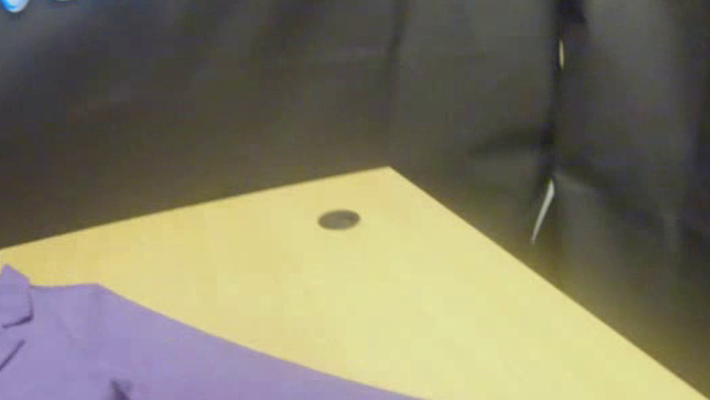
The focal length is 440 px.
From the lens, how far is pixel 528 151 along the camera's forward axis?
24.63 inches

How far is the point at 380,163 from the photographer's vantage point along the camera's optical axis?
683 mm

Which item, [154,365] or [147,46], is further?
[147,46]

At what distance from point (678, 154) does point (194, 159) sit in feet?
2.092

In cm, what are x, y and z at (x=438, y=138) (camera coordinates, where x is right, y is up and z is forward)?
(12.4, 10.7, 63.9)

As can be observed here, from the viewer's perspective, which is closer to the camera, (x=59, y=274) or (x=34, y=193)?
(x=59, y=274)

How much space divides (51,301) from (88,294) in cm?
5.6

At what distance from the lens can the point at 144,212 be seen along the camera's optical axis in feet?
1.858

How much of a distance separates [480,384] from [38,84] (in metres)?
0.610

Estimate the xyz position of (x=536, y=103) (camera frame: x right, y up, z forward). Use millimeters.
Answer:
(268, 169, 596)

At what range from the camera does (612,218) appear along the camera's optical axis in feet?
1.750

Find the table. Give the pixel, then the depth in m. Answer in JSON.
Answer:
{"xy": [390, 274], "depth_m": 0.397}

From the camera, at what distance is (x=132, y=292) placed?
38.1 cm

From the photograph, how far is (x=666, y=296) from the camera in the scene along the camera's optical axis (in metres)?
0.476

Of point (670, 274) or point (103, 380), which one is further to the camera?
point (670, 274)

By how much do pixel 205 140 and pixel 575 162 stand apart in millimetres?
524

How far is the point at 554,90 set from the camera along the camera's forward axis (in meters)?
0.585

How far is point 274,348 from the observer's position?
307 millimetres
